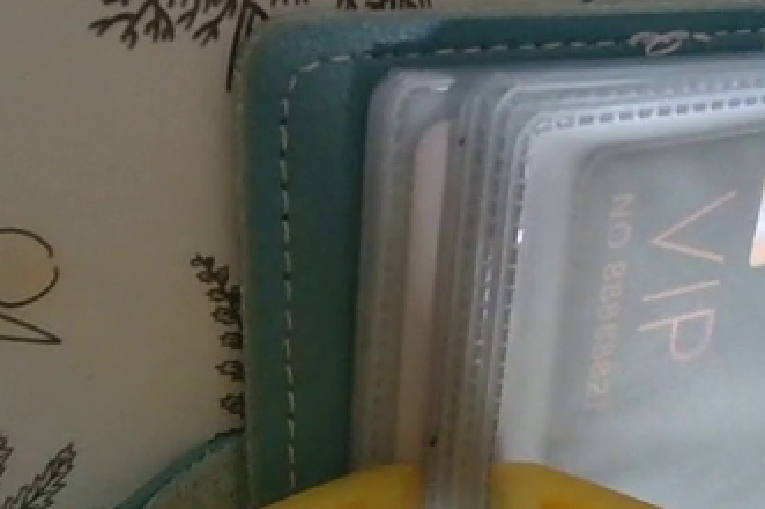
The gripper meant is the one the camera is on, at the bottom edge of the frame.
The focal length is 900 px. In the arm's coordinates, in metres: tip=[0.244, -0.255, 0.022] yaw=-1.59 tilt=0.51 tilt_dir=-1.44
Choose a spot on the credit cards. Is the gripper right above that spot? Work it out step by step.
Credit cards: pixel (706, 288)
Where the gripper would land: (452, 502)
Offset right in the picture ≈ 0.027 m
Offset up in the picture ≈ 0.022 m
Picture right, in the arm's axes = (cos(yaw), sin(yaw)) = (cos(-1.59), sin(-1.59)) = (-0.019, -1.000)
Picture up, in the arm's axes = (-sin(yaw), cos(yaw)) = (1.000, -0.019)
Move = offset right × picture right + offset up × picture up = 0.027 × (-0.019, -1.000) + 0.022 × (1.000, -0.019) = (0.021, -0.027) m
New position = tip + move = (0.244, -0.255) + (0.021, -0.027) = (0.265, -0.282) m
Distance to move = √(0.021² + (-0.027)²) = 0.034 m
Lined up (within 0.02 m)? 0.034 ≥ 0.02, so no
